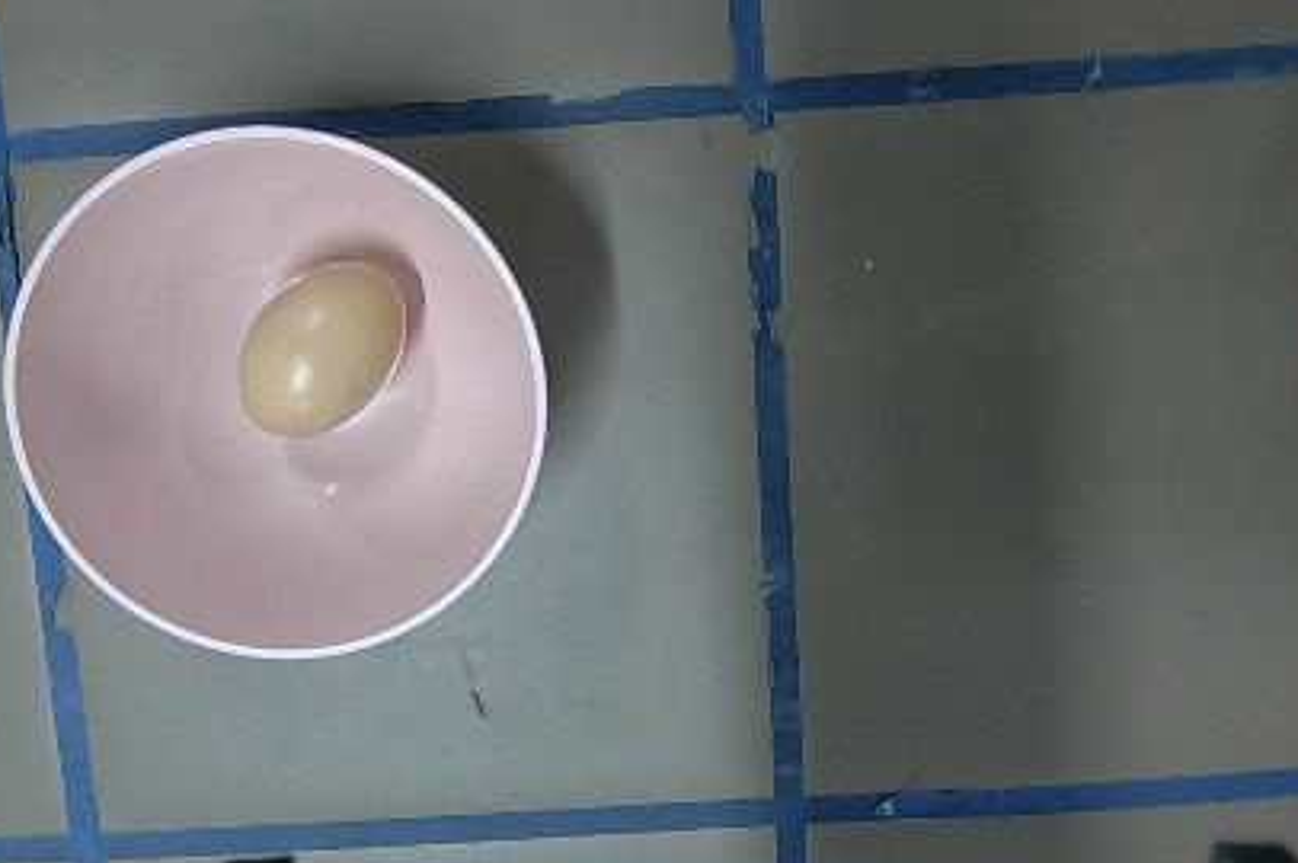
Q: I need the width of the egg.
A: About 0.06 metres.
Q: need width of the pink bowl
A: About 0.15 metres.
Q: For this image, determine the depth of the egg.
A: About 0.43 metres.
